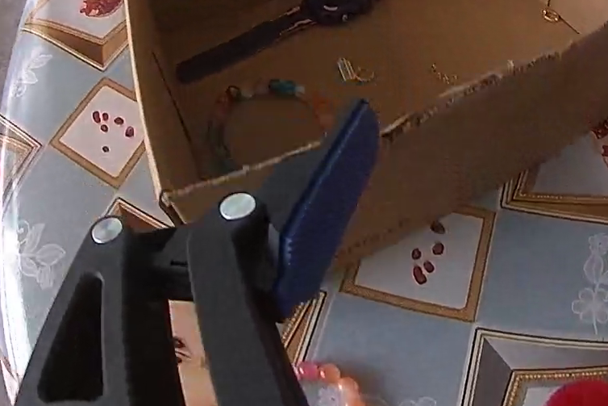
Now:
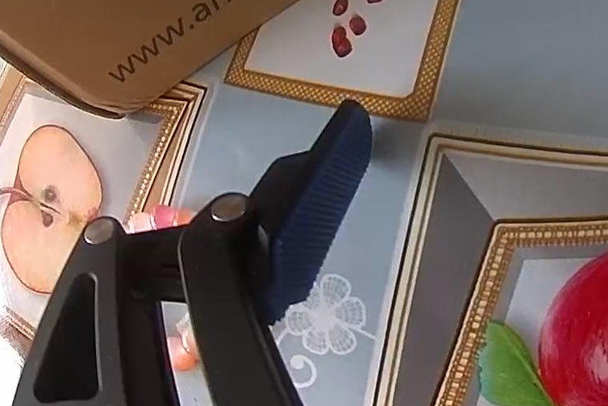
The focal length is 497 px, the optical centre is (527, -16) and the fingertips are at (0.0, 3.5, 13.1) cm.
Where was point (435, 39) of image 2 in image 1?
[475, 279]
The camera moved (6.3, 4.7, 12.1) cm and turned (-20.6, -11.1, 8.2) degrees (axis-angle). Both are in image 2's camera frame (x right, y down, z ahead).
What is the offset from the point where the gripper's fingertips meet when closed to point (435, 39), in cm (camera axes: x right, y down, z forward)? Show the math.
Same point in image 1: (475, 279)
Lens distortion: significant, but it mostly cancels in the depth
Without the rotation = (475, 279) rotated by (20.6, 11.1, -8.2) degrees = (598, 71)
Shift in x = 598 - 435 = 163 px
Pixels from centre = 598 - 527 = 71 px
Depth = (focal length * move right - pixels from centre * move ahead) / shift = (497 * 6.3 - 71 * 12.1) / 163 = (3131.1 - 859.1) / 163 = 2272 / 163 = 13.9 cm
Right of the camera = (x - centre x) * depth / focal length = (435 - 527) * 13.9 / 497 = -2.6 cm
Down from the camera = (y - centre y) * depth / focal length = (39 - (-16)) * 13.9 / 497 = 1.5 cm
Offset = (right, down, depth) - fingertips = (-2.6, 1.5, 13.9) - (0.0, 3.5, 13.1) = (-2.6, -2.0, 0.8) cm
If I closed now, would that point be between the fingertips? maybe
